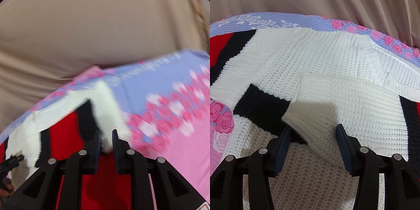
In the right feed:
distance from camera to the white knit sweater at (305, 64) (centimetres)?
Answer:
16.2 centimetres
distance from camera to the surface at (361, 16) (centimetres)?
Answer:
24.4 centimetres
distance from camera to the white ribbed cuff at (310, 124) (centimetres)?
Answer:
12.4 centimetres
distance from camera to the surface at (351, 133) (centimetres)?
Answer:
12.8 centimetres
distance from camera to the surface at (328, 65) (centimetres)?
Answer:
16.4 centimetres
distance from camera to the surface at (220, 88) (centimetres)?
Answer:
14.1 centimetres
